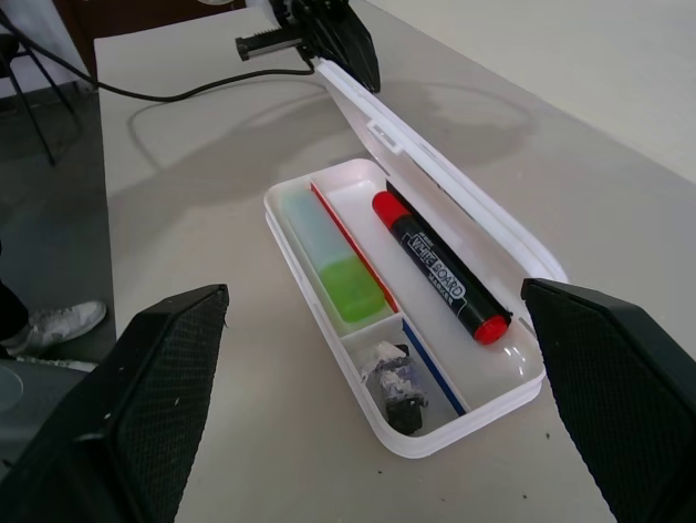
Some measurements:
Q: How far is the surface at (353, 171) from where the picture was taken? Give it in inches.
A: Looks like 12.6 inches.
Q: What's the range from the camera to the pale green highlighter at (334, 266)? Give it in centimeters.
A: Somewhere near 25.1 centimeters.
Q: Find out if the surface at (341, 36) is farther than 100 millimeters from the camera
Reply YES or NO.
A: YES
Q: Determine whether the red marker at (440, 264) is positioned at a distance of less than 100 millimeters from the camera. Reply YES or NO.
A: NO
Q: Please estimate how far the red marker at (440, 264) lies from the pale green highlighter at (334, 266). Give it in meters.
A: Estimated: 0.060 meters.
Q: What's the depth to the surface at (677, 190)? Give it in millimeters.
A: 303 millimeters or so.
